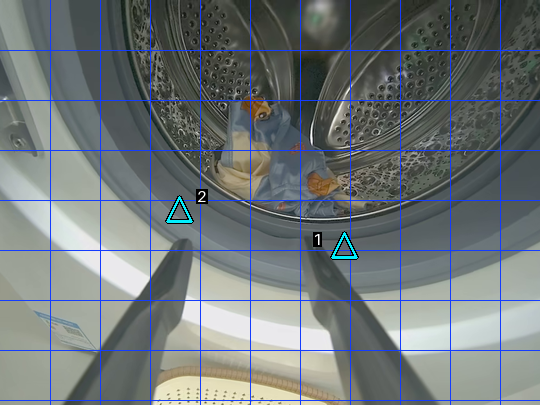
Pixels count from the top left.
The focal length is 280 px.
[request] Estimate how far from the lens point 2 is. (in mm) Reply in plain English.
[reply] 216 mm.
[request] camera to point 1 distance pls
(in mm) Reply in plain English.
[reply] The depth is 247 mm.
